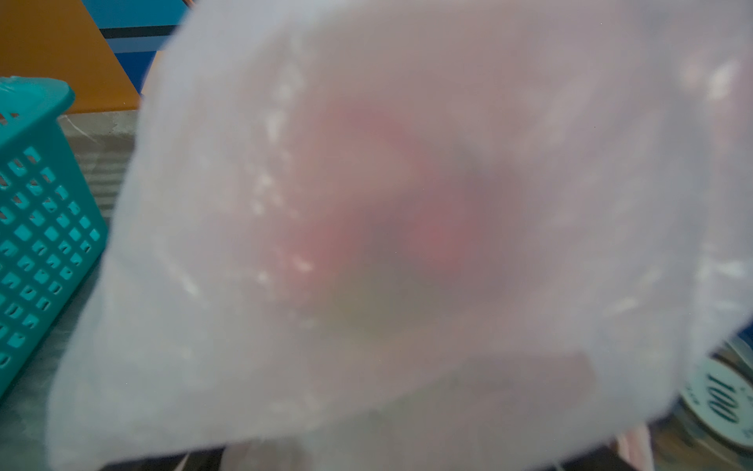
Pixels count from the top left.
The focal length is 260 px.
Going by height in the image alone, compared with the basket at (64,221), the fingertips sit lower.
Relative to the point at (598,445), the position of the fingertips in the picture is higher.
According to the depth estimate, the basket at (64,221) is 19.4 centimetres from the camera.
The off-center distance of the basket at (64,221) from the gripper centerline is 22.7 centimetres left.
